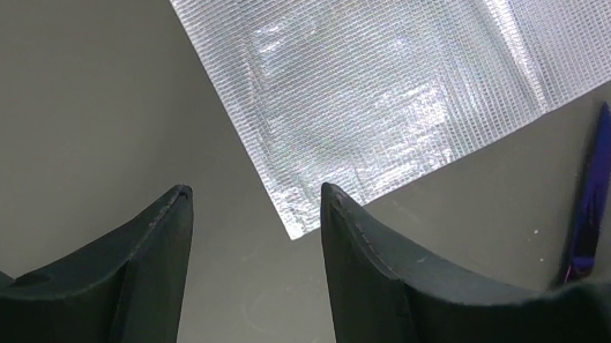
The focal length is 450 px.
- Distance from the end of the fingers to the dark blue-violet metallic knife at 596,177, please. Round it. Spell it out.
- twenty-seven centimetres
